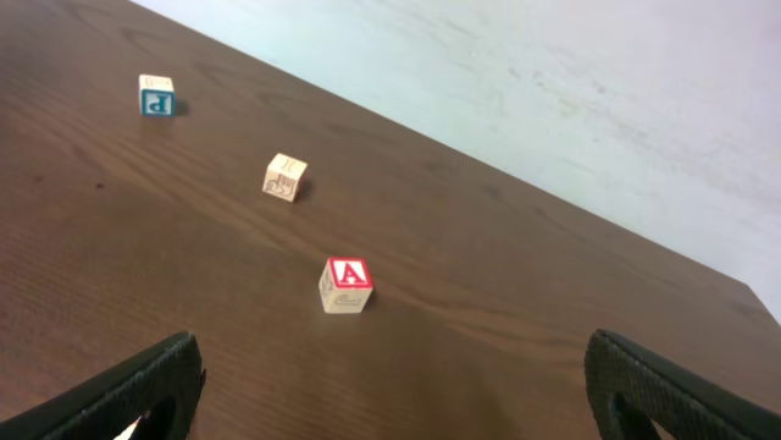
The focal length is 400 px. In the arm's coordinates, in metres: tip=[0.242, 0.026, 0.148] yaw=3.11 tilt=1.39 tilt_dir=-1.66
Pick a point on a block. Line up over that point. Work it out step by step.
Block: pixel (345, 279)
Spot straight below the gripper: below the picture
Offset right in the picture ≈ 0.010 m
Offset up in the picture ≈ 0.151 m
Picture right, in the arm's axes = (cos(yaw), sin(yaw)) = (cos(3.11), sin(3.11)) = (-1.000, 0.032)
Picture up, in the arm's axes = (-sin(yaw), cos(yaw)) = (-0.032, -1.000)
Move = offset right · picture right + offset up · picture up = 0.010 · (-1.000, 0.032) + 0.151 · (-0.032, -1.000) = (-0.015, -0.151) m
New position = tip + move = (0.242, 0.026) + (-0.015, -0.151) = (0.227, -0.125) m
Length of the move = √((-0.015)² + (-0.151)²) = 0.152 m
Lined up already (within 0.02 m)? 0.152 ≥ 0.02, so no
